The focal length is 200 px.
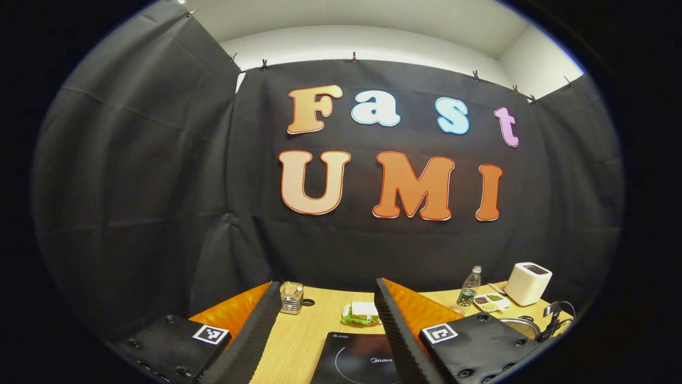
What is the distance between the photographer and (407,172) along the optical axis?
32.92 inches

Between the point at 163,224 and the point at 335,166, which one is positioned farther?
the point at 335,166

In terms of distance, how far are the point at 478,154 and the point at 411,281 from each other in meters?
0.772

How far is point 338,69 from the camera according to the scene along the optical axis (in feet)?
3.117

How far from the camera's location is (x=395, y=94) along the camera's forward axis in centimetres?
89.3

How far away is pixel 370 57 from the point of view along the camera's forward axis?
0.962m

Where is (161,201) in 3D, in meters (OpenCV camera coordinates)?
(-0.620, 0.032, 0.483)

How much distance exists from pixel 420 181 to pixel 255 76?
1149 millimetres

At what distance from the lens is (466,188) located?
814 mm

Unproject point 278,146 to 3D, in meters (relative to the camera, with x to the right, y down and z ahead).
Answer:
(-0.306, -0.258, 0.923)

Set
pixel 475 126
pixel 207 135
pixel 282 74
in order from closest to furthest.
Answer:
1. pixel 207 135
2. pixel 475 126
3. pixel 282 74

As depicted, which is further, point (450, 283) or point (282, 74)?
point (282, 74)

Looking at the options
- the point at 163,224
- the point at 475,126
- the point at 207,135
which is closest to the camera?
the point at 163,224

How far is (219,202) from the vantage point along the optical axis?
81.7 cm

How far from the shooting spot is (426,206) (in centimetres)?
82.4

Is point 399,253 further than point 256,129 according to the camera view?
No

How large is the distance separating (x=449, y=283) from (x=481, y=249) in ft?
0.814

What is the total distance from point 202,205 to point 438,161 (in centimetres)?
106.8

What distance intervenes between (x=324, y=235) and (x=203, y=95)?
0.949 metres

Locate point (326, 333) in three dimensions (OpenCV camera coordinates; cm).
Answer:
(-3.2, 45.6, 43.3)

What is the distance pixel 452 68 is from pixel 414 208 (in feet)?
3.592

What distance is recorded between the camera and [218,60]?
27.45 inches

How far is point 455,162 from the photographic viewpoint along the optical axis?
32.45 inches
